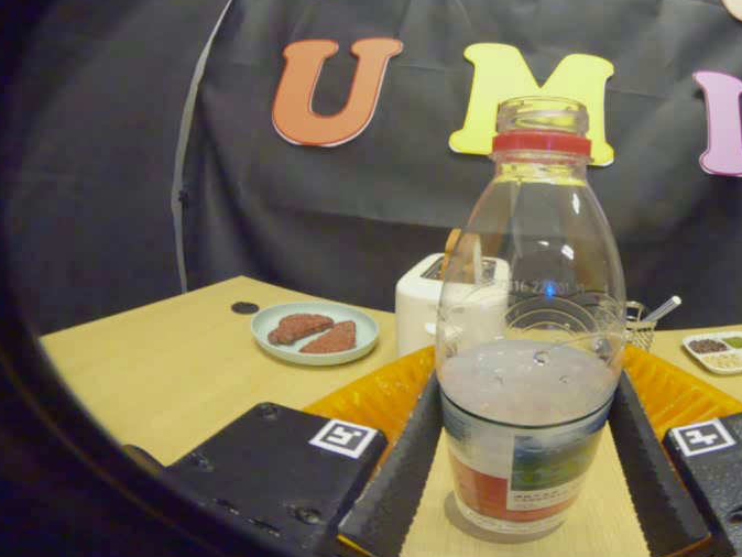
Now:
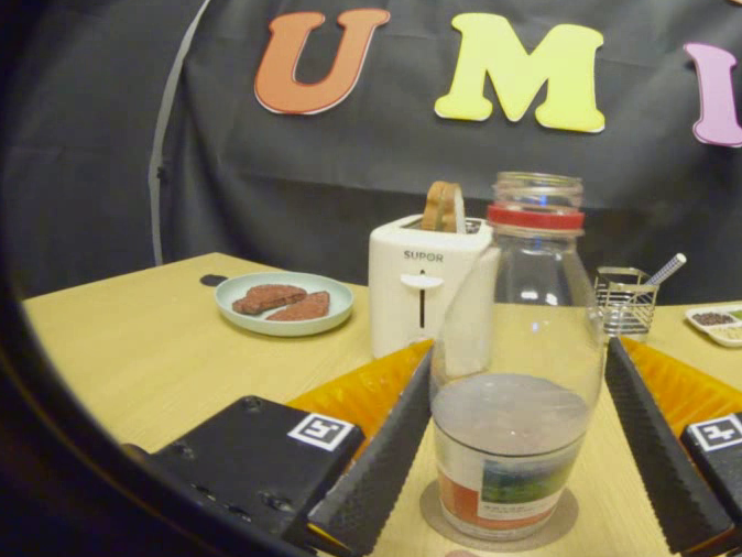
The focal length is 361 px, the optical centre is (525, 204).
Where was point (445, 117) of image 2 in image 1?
[460, 152]
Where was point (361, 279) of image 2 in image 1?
[385, 310]
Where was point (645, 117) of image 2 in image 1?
[654, 148]
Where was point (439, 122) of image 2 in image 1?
[455, 157]
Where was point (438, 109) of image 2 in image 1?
[453, 144]
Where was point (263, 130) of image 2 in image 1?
[283, 160]
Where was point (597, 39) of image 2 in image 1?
[607, 68]
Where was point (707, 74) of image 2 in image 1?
[715, 103]
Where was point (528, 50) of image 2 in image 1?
[540, 81]
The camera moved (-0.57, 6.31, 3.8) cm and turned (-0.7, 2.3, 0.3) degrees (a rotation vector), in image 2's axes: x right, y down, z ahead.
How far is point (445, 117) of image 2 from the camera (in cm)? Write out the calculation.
Match in image 1: (460, 152)
Lens distortion: too large to triangulate
Depth by eye ≈ 65.8 cm
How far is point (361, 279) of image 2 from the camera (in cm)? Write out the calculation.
Match in image 1: (385, 310)
Lens distortion: too large to triangulate
Depth by eye ≈ 61.3 cm
